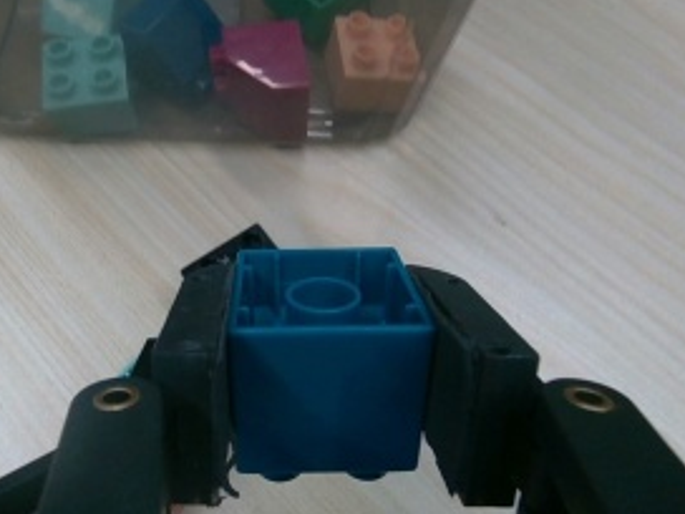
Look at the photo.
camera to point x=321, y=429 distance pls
approximately 3.5 inches

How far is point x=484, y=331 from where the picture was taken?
approximately 3.2 inches

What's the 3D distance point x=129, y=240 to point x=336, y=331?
approximately 5.6 inches

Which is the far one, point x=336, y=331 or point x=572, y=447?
point x=336, y=331

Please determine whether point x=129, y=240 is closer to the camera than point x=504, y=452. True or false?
false

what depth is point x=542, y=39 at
approximately 10.5 inches

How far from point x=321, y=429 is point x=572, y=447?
approximately 1.5 inches

